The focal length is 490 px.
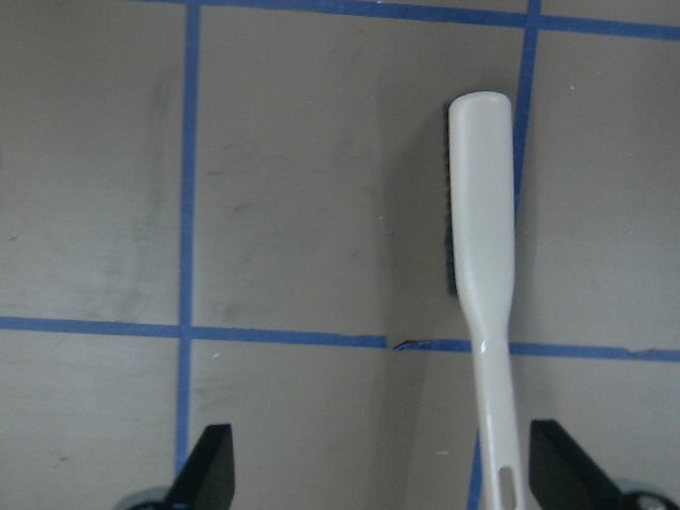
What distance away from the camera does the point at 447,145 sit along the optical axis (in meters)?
0.36

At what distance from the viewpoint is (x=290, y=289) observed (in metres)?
0.37

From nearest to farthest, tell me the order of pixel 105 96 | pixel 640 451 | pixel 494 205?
pixel 494 205, pixel 105 96, pixel 640 451

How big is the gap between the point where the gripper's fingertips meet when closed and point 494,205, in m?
0.19

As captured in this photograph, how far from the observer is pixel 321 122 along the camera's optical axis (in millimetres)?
350

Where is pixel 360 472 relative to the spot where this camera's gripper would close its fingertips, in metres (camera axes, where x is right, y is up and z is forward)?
(0.001, -0.118, 0.236)

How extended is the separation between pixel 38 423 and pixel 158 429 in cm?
9.3

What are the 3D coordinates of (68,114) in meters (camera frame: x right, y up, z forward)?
(-0.195, 0.097, 0.343)

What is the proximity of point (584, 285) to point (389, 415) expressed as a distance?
182mm

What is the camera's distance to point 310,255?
0.37m

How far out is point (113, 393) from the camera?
37.8 centimetres

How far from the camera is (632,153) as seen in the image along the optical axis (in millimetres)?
361

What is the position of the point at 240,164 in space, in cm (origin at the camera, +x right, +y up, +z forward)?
(-7.6, 6.3, 35.3)

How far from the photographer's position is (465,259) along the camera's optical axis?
0.31 m

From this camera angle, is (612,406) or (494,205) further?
(612,406)

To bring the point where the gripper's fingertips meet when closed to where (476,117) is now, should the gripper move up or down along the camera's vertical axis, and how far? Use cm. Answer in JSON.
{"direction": "up", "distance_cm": 14.3}

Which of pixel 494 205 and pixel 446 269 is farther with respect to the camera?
pixel 446 269

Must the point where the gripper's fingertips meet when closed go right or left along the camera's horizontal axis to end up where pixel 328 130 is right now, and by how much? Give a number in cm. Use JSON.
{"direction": "left", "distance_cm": 2.3}

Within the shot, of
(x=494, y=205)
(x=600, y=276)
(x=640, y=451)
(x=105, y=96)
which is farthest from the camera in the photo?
(x=640, y=451)

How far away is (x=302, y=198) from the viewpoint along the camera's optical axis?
359mm

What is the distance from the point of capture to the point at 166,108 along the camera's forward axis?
1.133ft

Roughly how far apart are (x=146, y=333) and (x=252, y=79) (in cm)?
20.3

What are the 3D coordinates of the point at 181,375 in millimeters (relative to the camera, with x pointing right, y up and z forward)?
(-127, -95, 377)

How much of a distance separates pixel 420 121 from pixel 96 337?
0.29 metres

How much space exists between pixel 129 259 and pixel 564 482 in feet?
1.07

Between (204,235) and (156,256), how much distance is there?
39mm

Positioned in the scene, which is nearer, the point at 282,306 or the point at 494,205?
the point at 494,205
